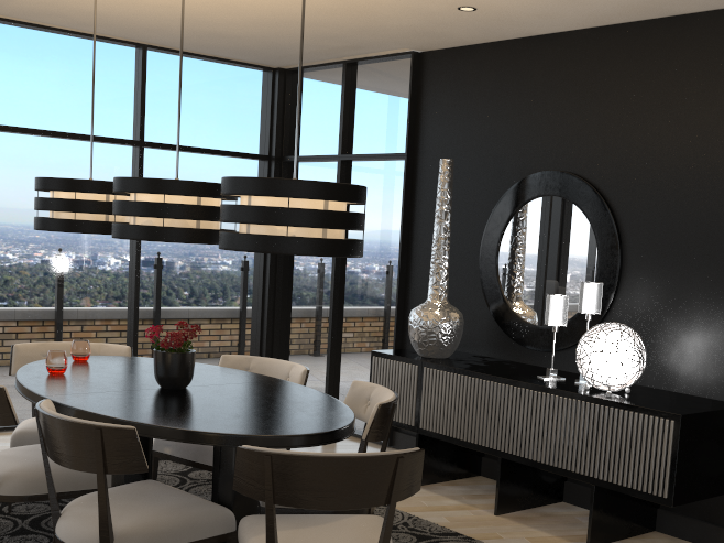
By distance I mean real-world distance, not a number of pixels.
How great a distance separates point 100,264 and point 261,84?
1.93 meters

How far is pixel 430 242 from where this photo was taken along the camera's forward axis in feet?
21.6

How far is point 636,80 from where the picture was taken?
5.34 metres

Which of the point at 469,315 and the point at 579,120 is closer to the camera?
the point at 579,120

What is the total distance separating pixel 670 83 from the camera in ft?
17.0

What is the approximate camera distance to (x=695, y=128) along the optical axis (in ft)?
16.6

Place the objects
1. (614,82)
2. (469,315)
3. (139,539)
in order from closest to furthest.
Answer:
(139,539) < (614,82) < (469,315)

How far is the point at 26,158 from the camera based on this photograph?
670cm

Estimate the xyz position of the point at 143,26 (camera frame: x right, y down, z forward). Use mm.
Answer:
(-1418, -1580, 6498)

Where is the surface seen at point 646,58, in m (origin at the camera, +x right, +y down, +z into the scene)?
(1.53, -1.14, 5.29)

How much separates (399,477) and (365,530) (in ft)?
1.35

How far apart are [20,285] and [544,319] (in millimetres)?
3556

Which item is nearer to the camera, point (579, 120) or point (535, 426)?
point (535, 426)

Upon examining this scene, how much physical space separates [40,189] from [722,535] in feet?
12.6

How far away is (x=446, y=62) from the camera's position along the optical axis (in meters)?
6.50

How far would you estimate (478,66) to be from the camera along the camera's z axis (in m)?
6.27

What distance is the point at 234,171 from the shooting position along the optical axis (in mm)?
7703

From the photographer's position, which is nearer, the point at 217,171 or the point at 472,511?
the point at 472,511

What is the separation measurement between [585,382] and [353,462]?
8.03ft

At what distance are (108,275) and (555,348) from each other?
10.9ft

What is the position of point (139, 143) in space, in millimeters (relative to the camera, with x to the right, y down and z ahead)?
(-1603, -912, 7136)

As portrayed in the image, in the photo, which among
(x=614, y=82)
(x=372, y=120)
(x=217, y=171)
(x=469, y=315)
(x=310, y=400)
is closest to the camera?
(x=310, y=400)

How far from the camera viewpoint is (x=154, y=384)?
4.37 m
